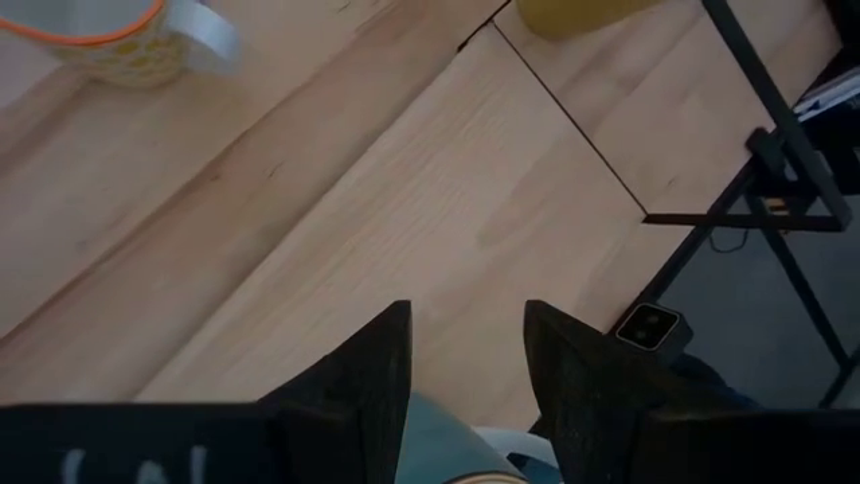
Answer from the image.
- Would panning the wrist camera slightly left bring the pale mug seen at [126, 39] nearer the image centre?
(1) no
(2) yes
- (2) yes
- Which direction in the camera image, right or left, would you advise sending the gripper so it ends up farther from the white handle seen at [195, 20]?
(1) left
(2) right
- (2) right
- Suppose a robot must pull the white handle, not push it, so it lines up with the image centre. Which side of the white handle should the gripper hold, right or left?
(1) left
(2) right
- (2) right
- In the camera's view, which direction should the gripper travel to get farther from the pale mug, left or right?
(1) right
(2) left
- (1) right
